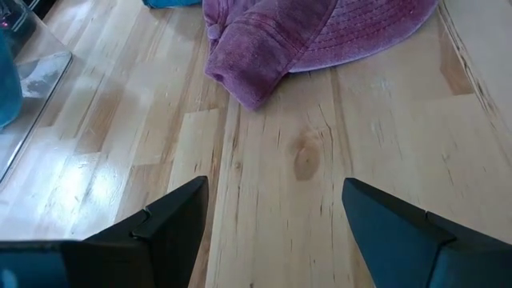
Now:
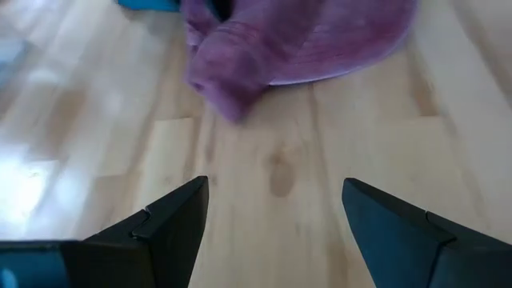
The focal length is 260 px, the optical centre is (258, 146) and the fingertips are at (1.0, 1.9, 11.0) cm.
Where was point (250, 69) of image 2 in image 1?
[268, 57]
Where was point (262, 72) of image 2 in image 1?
[281, 60]
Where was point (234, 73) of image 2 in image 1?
[253, 62]
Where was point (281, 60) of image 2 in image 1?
[299, 47]
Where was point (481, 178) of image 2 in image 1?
out of view
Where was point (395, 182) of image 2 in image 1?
[426, 163]
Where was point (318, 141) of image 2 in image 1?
[342, 124]
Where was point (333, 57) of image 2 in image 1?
[353, 39]
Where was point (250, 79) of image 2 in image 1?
[269, 67]
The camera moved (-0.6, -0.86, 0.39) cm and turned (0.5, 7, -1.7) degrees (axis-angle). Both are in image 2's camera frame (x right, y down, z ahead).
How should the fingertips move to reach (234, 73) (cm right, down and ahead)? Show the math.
Match in image 1: (253, 62)
Lens distortion: small, but there's too little parallax to triangulate reliably
Depth ≈ 19.5 cm
Right of the camera = (x - centre x) · depth / focal length = (234 - 258) · 19.5 / 260 = -1.8 cm
Down from the camera = (y - centre y) · depth / focal length = (73 - 146) · 19.5 / 260 = -5.5 cm
Offset = (right, down, depth) - fingertips = (-1.8, -5.5, 19.5) - (1.0, 1.9, 11.0) = (-2.8, -7.4, 8.5) cm
Between the fingers? no
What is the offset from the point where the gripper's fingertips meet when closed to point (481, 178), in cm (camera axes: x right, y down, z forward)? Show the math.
Match in image 1: out of view, so can't triangulate
Depth ≈ 15.4 cm
Right of the camera ≈ 13.4 cm
Down from the camera ≈ 1.9 cm
Offset = (right, down, depth) - fingertips = (13.4, 1.9, 15.4) - (1.0, 1.9, 11.0) = (12.4, 0.0, 4.4) cm
Between the fingers? no
